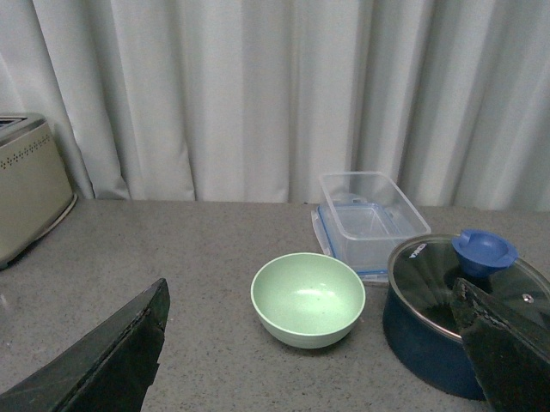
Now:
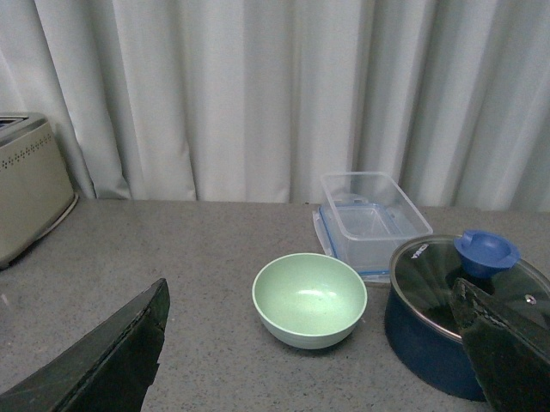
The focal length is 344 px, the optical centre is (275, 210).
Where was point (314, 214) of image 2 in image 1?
[313, 213]
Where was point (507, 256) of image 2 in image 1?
[505, 255]
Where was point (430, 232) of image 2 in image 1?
[429, 231]
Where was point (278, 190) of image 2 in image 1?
[277, 190]
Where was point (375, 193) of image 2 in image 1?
[373, 193]
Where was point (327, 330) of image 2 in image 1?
[326, 329]
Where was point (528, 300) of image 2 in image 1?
[525, 299]
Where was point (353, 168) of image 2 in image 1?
[352, 168]
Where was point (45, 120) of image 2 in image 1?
[43, 120]
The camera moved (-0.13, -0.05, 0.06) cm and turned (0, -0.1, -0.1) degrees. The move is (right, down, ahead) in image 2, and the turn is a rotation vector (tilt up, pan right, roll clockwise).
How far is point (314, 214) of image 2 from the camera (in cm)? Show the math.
In image 1: (313, 213)
Lens distortion: small
With the camera's turn undone = (313, 213) rotated by (0, 0.1, 0.1) degrees = (314, 213)
Parallax in y = 213 - 214 = -1 px, too small to triangulate
Depth by eye ~ 64.5 cm
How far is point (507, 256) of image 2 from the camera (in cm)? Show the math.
In image 1: (505, 255)
Lens distortion: small
With the camera's turn undone = (505, 255) rotated by (0, 0.1, 0.1) degrees = (506, 255)
Parallax in x = 506 - 507 = -1 px, too small to triangulate
Depth by eye ~ 33.1 cm
